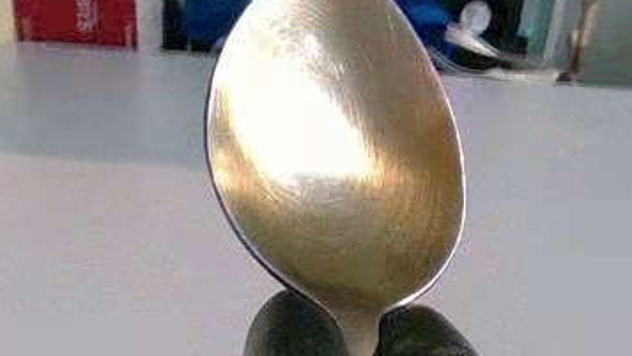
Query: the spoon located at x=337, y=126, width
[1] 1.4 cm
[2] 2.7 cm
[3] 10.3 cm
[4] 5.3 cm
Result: 4
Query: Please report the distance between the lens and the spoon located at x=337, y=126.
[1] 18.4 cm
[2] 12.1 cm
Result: 2
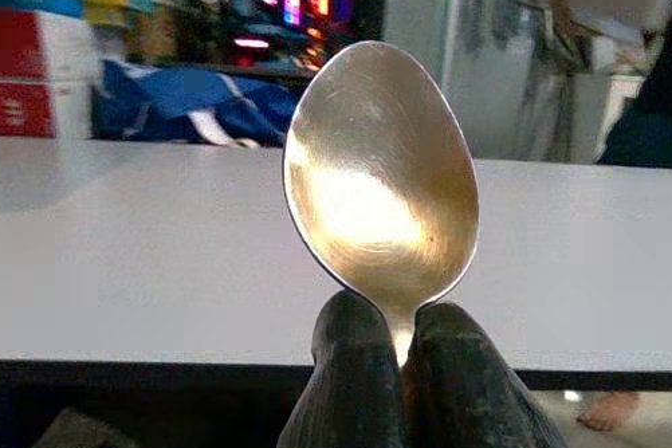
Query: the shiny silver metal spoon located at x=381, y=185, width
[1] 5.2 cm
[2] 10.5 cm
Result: 1
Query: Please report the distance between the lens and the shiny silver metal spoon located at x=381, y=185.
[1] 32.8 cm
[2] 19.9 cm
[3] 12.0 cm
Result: 3
